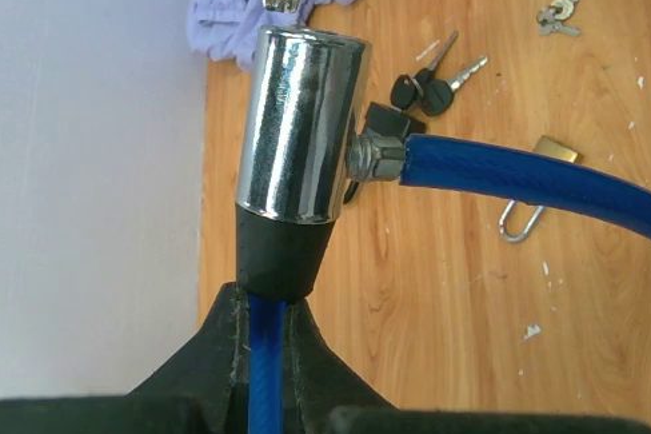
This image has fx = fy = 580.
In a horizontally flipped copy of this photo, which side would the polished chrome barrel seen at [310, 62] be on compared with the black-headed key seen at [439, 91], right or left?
right

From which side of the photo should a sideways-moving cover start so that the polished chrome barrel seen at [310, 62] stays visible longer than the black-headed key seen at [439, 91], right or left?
right

